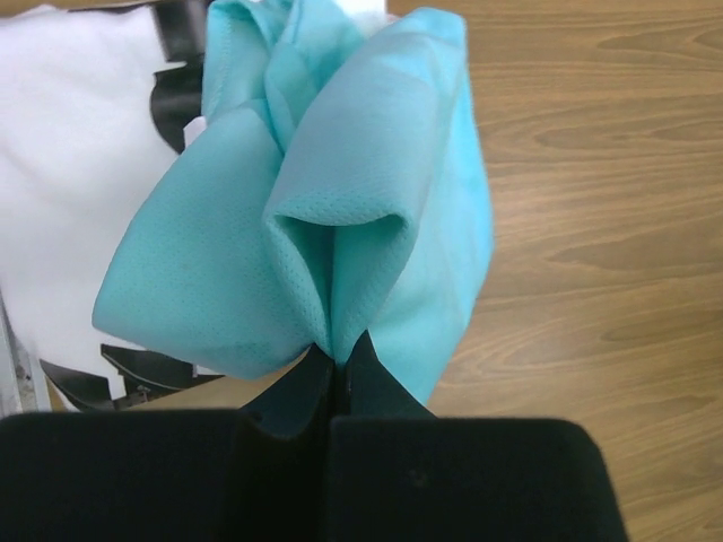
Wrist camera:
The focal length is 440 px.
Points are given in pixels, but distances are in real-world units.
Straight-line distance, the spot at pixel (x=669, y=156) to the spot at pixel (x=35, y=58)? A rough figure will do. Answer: Approximately 452 millimetres
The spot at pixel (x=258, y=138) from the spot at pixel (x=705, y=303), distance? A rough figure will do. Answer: Approximately 435 millimetres
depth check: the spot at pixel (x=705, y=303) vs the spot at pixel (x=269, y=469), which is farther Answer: The spot at pixel (x=705, y=303)
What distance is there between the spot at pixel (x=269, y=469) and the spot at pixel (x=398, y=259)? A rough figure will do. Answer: Approximately 70 millimetres
